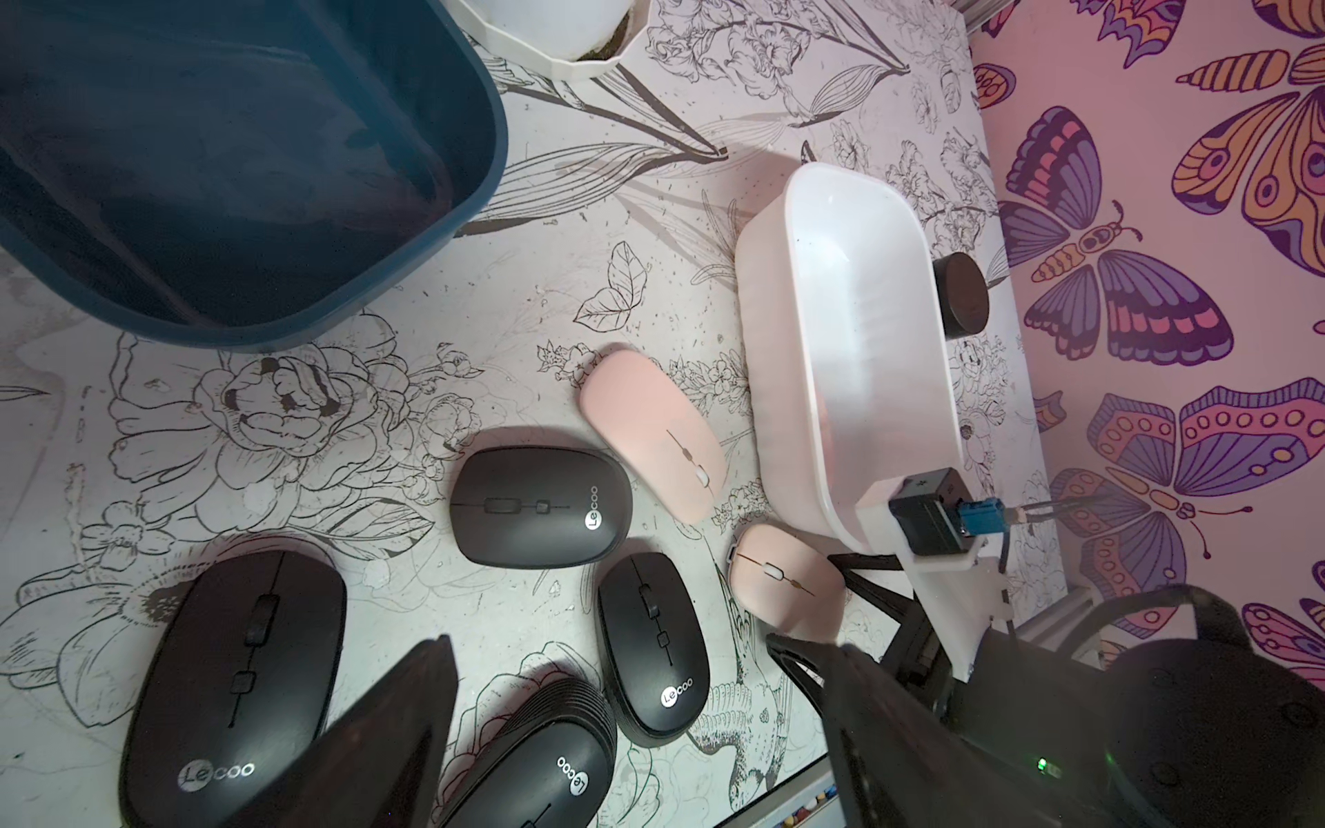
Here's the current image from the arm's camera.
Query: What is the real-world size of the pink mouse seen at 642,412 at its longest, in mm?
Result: 108
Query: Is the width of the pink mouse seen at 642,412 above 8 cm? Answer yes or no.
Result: No
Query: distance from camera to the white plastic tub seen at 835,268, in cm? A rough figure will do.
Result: 40
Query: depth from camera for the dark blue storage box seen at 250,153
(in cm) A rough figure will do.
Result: 21
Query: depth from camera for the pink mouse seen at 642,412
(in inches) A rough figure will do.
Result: 11
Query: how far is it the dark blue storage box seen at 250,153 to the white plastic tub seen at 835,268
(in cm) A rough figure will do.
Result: 39
